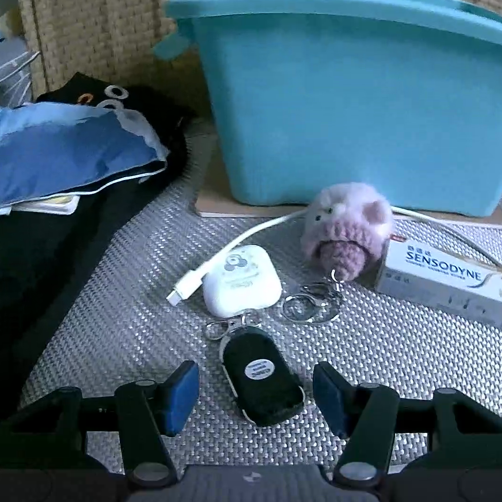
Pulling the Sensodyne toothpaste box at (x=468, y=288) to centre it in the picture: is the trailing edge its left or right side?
Right
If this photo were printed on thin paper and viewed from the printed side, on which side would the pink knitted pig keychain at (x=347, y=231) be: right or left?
Right
